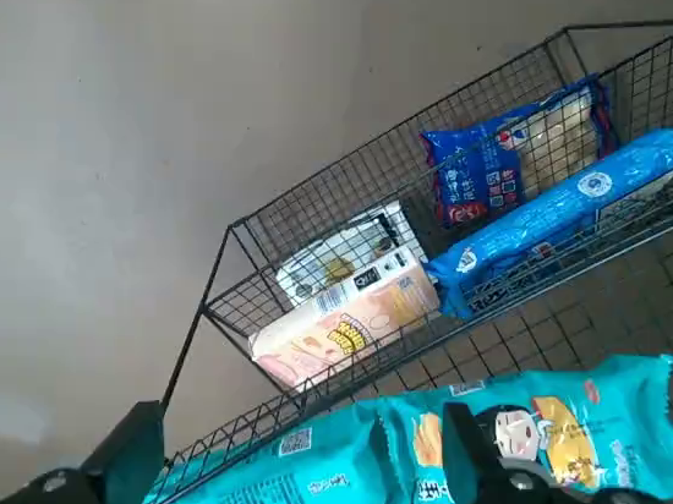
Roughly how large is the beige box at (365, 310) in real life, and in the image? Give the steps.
Actual size ~ 15.3 cm
Opposite edges: (265, 369), (426, 275)
Size in pixels = sqrt((426 - 265)**2 + (369 - 275)**2) = 186 px
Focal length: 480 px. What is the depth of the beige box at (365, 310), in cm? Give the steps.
Distance = focal length * actual size / size in pixels = 480 * 15.3 / 186 = 39.5 cm
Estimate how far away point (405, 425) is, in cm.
19.8
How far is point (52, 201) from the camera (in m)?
0.591
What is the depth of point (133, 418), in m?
0.123
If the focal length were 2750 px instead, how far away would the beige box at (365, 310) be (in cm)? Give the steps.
Distance = focal length * actual size / size in pixels = 2750 * 15.3 / 186 = 226.2 cm
